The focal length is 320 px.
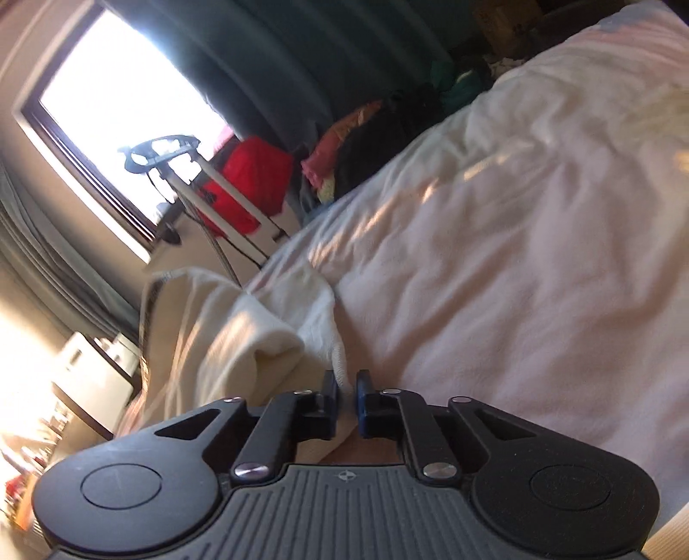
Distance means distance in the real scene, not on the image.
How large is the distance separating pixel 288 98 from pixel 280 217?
0.498m

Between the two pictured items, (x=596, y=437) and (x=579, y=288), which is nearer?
(x=596, y=437)

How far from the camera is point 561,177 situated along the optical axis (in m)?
0.142

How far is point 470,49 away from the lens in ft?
3.257

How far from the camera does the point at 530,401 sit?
9.3 cm

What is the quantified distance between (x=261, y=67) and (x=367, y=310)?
4.173 ft

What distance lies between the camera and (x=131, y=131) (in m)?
1.168

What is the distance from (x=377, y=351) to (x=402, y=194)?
0.151 meters

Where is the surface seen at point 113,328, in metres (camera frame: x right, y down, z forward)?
(-1.270, 0.149, 1.383)

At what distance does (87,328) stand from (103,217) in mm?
614

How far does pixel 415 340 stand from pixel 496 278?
0.161 feet

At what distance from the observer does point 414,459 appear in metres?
0.064

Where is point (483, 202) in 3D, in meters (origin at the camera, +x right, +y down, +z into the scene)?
(0.084, -0.061, 0.179)

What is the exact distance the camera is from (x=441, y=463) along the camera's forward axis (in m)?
0.062

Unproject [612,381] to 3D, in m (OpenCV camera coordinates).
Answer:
(0.085, 0.026, 0.074)

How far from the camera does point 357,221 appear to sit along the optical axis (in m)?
0.279

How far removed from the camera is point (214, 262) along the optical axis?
1417 millimetres

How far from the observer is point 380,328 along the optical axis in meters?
0.171

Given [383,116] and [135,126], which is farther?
[135,126]

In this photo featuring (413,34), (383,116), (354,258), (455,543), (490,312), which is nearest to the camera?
(455,543)

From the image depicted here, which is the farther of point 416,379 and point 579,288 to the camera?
point 416,379

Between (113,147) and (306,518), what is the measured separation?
1868 millimetres

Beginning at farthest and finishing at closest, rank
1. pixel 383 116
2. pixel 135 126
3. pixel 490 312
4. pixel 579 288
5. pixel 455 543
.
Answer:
pixel 135 126 > pixel 383 116 > pixel 490 312 > pixel 579 288 > pixel 455 543
